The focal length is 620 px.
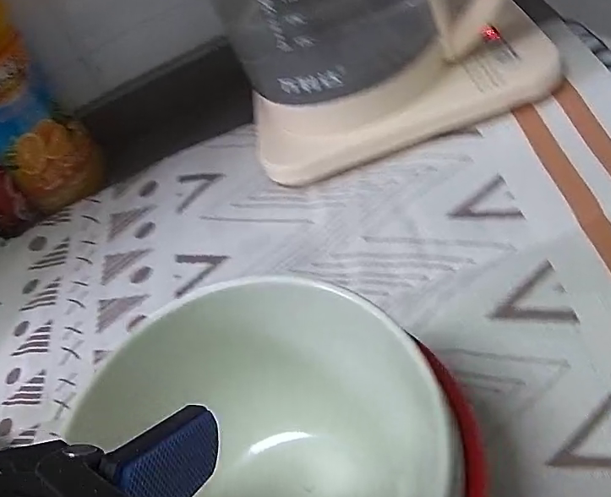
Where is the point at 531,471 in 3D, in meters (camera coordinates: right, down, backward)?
(0.098, 0.099, -0.254)

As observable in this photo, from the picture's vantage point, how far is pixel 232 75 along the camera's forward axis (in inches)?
21.81

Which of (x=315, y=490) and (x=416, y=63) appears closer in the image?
(x=315, y=490)

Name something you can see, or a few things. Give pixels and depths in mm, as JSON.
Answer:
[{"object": "green bowl", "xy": [273, 406], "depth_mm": 249}]

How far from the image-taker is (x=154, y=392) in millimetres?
229

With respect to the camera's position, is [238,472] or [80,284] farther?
[80,284]

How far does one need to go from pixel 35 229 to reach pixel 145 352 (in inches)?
14.77

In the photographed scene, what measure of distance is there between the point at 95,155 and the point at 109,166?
17 mm

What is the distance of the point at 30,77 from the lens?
1.585 feet

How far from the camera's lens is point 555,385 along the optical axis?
274mm

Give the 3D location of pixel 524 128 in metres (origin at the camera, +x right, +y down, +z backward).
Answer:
(0.143, -0.080, -0.394)

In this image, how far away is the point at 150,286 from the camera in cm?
43.8

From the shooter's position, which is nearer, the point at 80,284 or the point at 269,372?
the point at 269,372

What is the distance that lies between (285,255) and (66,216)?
9.74 inches

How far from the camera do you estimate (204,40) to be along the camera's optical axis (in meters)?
0.56

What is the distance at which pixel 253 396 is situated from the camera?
0.25 metres

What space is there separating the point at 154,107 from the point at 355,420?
0.42 m

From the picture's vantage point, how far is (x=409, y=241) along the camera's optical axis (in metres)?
0.37
